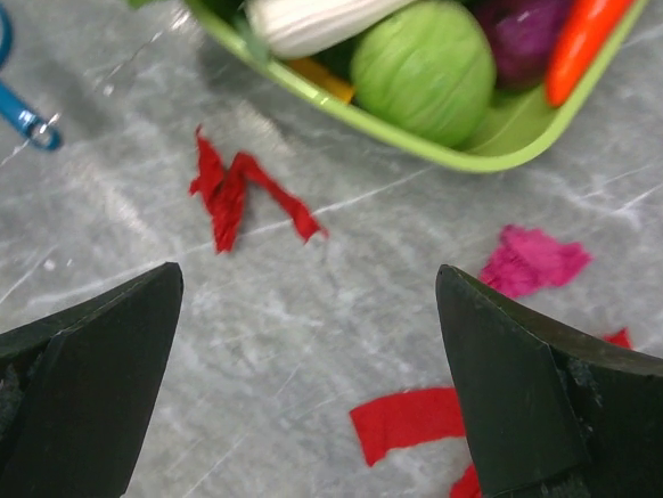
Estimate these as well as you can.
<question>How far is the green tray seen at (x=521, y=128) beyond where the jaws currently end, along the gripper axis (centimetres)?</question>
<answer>In the pointing direction, the distance still to close between the jaws and the green tray seen at (x=521, y=128) is 16.9 cm.</answer>
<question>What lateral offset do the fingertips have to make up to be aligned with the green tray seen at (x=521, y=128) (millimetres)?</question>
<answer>The off-center distance of the green tray seen at (x=521, y=128) from the gripper centerline is 142 mm right.</answer>
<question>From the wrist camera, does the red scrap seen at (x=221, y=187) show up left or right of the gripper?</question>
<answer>To center on the red scrap seen at (x=221, y=187), the arm must translate left.</answer>
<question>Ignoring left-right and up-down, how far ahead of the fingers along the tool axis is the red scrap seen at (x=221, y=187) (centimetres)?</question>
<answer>The approach depth from the fingertips to the red scrap seen at (x=221, y=187) is about 14.7 cm.</answer>
